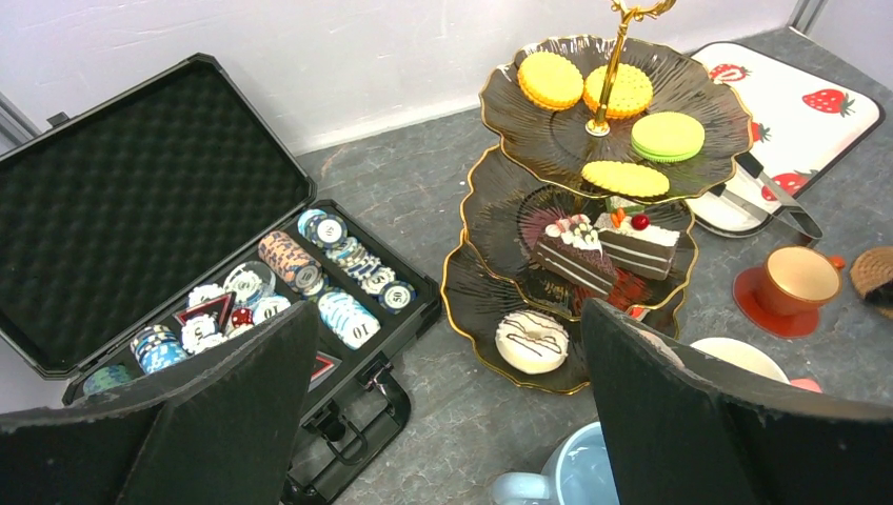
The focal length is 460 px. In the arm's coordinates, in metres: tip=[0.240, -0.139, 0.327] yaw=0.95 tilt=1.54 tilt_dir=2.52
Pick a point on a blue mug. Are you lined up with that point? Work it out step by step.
Blue mug: pixel (575, 483)
Where the gripper would land if lowered straight down: (485, 492)
Offset right in the image ≈ 0.075 m
Offset up in the image ≈ 0.000 m
Image right, in the arm's axes = (cos(yaw), sin(yaw)) = (cos(0.95), sin(0.95)) = (0.582, 0.813)
Image up, in the arm's axes = (-sin(yaw), cos(yaw)) = (-0.813, 0.582)
Move = offset right · image right + offset up · image up = 0.075 · (0.582, 0.813) + 0.000 · (-0.813, 0.582) = (0.044, 0.061) m
Target = tip + move = (0.240, -0.139) + (0.044, 0.061) = (0.284, -0.078) m
Length of the move = √(0.044² + 0.061²) = 0.075 m
Lined up (within 0.02 m)? 0.075 ≥ 0.02, so no
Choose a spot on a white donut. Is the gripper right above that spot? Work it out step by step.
White donut: pixel (531, 336)
Where the gripper would land if lowered straight down: (485, 492)
Offset right in the image ≈ 0.052 m
Offset up in the image ≈ 0.127 m
Image right, in the arm's axes = (cos(yaw), sin(yaw)) = (cos(0.95), sin(0.95)) = (0.582, 0.813)
Image up, in the arm's axes = (-sin(yaw), cos(yaw)) = (-0.813, 0.582)
Move = offset right · image right + offset up · image up = 0.052 · (0.582, 0.813) + 0.127 · (-0.813, 0.582) = (-0.073, 0.116) m
Target = tip + move = (0.240, -0.139) + (-0.073, 0.116) = (0.167, -0.023) m
Length of the move = √((-0.073)² + 0.116²) = 0.137 m
Lined up (within 0.02 m)? 0.137 ≥ 0.02, so no
